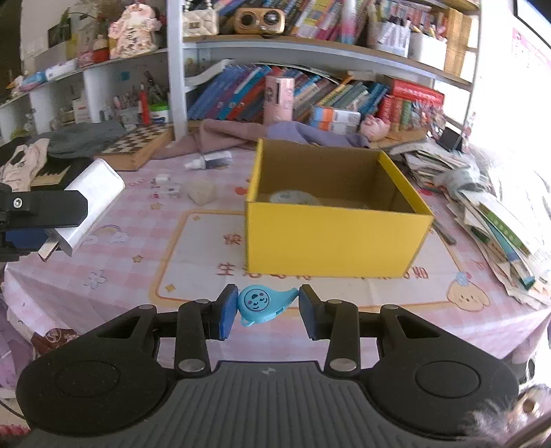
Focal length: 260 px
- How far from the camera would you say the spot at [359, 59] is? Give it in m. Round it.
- 0.72 m
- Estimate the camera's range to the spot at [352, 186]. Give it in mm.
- 487 mm
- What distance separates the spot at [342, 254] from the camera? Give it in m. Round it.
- 0.32 m
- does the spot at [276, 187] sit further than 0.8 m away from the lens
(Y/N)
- N
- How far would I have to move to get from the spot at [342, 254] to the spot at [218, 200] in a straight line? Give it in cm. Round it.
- 27 cm
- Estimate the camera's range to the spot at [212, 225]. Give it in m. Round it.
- 0.43 m
